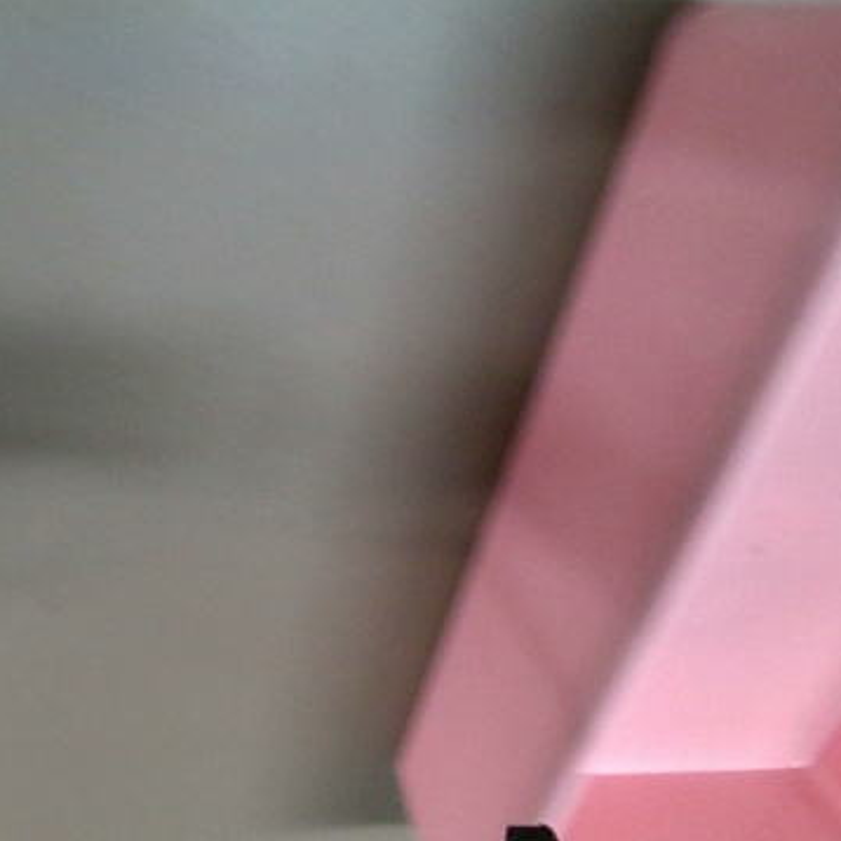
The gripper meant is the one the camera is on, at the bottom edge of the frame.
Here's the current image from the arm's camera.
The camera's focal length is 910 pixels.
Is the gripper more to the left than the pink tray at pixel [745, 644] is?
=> Yes
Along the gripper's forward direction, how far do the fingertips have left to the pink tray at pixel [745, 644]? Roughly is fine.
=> Around 22 centimetres
